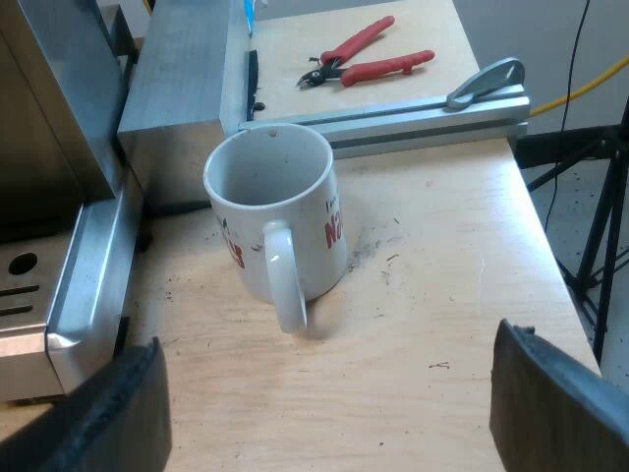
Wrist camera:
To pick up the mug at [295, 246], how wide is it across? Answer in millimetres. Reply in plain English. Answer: Measured across, the mug at [295, 246] comes to 79 mm.
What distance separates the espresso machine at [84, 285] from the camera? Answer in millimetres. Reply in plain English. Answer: From where the picture was taken, the espresso machine at [84, 285] is about 383 mm away.
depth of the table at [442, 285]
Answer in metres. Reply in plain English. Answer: The camera sees the table at [442, 285] at a depth of 0.410 m.
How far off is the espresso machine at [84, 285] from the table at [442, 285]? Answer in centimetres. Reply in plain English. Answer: The vector from the table at [442, 285] to the espresso machine at [84, 285] has a length of 23.5 cm.
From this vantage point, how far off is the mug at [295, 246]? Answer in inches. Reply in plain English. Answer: The camera is separated from the mug at [295, 246] by 14.7 in.
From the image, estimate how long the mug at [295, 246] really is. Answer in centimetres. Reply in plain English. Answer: Along its longest axis, the mug at [295, 246] measures 12.3 cm.
